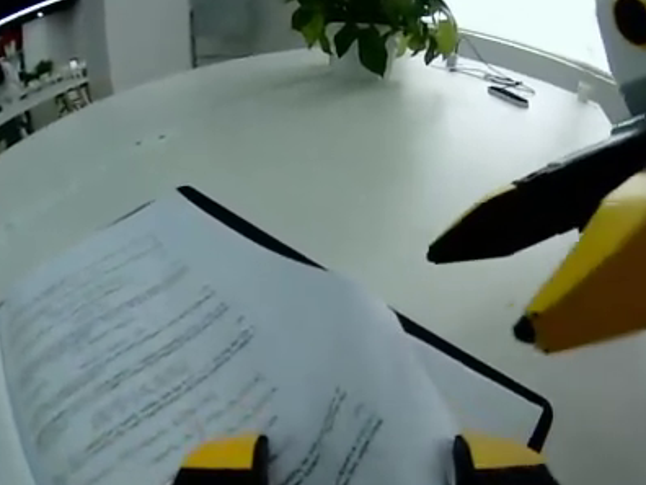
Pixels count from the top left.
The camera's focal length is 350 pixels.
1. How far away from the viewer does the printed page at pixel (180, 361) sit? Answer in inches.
5.7
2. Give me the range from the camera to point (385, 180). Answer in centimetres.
29.8
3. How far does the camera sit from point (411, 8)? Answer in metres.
0.490
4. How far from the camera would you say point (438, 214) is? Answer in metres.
0.256
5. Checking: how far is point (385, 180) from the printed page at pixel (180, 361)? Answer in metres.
0.225
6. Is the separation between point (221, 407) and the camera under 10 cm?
No
